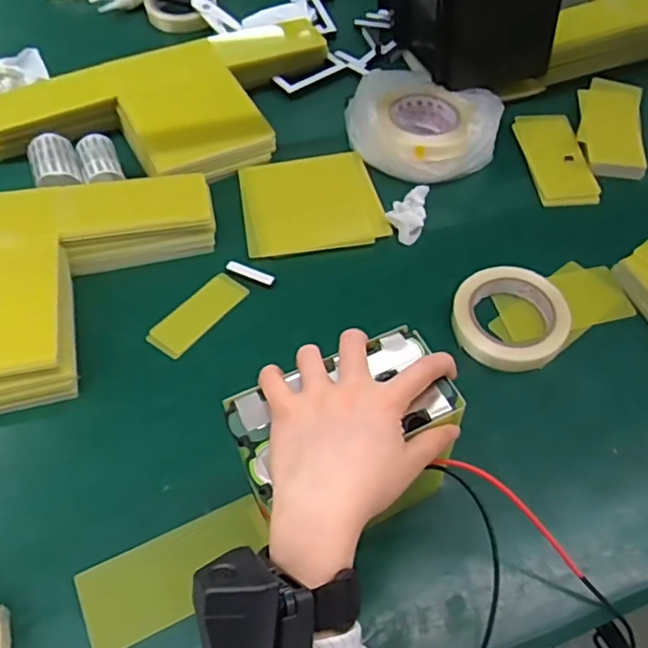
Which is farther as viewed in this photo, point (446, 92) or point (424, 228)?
point (446, 92)

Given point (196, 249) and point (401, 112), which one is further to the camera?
point (401, 112)

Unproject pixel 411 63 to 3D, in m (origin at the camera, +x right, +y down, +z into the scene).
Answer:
(0.120, -0.349, 0.817)

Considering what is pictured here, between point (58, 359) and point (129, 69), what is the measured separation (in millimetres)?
390

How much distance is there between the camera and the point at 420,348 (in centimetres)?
39.5

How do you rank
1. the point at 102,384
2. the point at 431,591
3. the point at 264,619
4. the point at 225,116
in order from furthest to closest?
the point at 225,116
the point at 102,384
the point at 431,591
the point at 264,619

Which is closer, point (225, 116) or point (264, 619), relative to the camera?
point (264, 619)

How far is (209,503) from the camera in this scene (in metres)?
0.49

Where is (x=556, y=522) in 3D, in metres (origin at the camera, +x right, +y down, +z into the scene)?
(0.189, 0.161, 0.460)

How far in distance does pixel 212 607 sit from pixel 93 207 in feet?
1.57

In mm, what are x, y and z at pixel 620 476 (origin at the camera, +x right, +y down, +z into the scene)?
(252, 130, 479)

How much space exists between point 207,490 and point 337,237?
295 millimetres

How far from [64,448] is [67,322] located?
11.5 cm

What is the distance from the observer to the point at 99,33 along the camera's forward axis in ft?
2.97

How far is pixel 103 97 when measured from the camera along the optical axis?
0.74 meters

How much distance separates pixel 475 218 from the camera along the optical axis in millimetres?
675

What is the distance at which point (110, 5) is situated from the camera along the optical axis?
0.91 meters

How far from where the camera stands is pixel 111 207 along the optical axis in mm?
626

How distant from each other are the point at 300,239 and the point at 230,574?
0.43 metres

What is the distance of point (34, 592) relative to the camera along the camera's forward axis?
0.45m

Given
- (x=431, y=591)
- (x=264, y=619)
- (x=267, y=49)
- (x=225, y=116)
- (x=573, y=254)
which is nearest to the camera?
(x=264, y=619)

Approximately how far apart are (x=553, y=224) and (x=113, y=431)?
1.642 feet

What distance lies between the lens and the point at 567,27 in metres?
1.00
